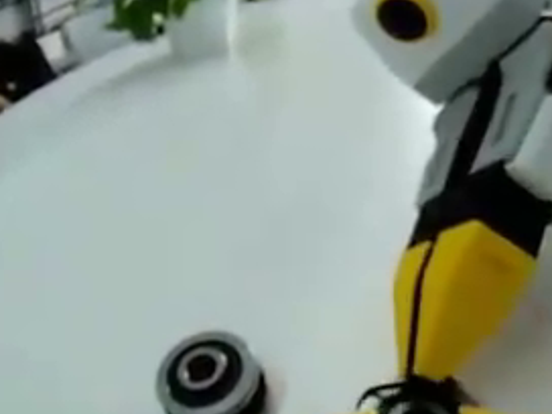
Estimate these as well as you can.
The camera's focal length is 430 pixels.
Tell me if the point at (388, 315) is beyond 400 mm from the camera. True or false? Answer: False
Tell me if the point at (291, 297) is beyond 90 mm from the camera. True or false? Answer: True
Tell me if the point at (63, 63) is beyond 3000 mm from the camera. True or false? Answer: False
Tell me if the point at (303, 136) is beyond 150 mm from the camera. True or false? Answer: True
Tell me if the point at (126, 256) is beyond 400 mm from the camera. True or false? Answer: False
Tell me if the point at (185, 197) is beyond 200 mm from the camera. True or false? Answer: True
